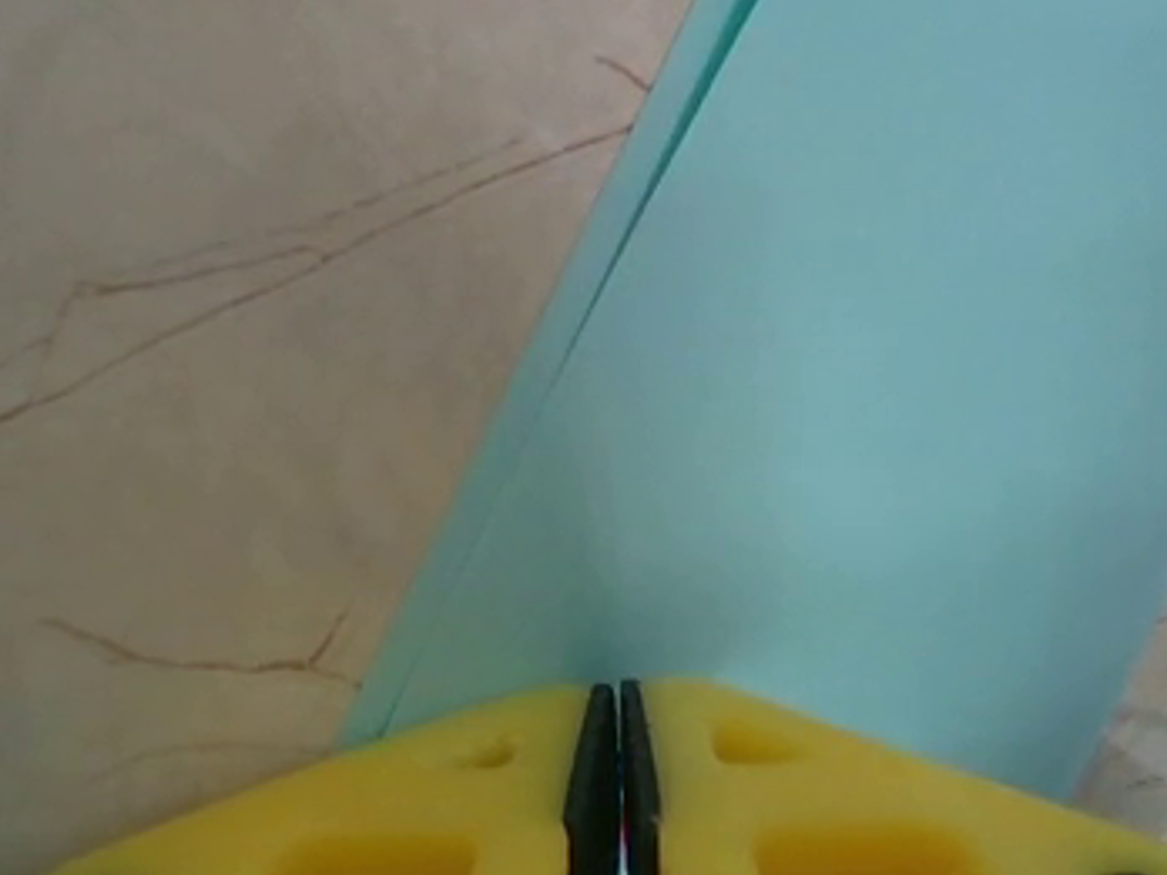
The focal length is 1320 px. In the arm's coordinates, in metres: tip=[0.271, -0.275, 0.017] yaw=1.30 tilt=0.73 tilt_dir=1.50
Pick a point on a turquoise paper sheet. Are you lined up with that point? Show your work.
Turquoise paper sheet: at (977, 206)
Spot straight below the gripper: (596, 734)
Error right in the picture ≈ 0.039 m
Error up in the picture ≈ 0.033 m
Picture right, in the arm's axes = (cos(yaw), sin(yaw)) = (cos(1.30), sin(1.30)) = (0.267, 0.964)
Picture up, in the arm's axes = (-sin(yaw), cos(yaw)) = (-0.964, 0.267)
Move = error right · picture right + error up · picture up = 0.039 · (0.267, 0.964) + 0.033 · (-0.964, 0.267) = (-0.021, 0.046) m
Target = tip + move = (0.271, -0.275) + (-0.021, 0.046) = (0.250, -0.229) m
Length of the move = √((-0.021)² + 0.046²) = 0.051 m
Lined up (within 0.02 m)? 0.051 ≥ 0.02, so no
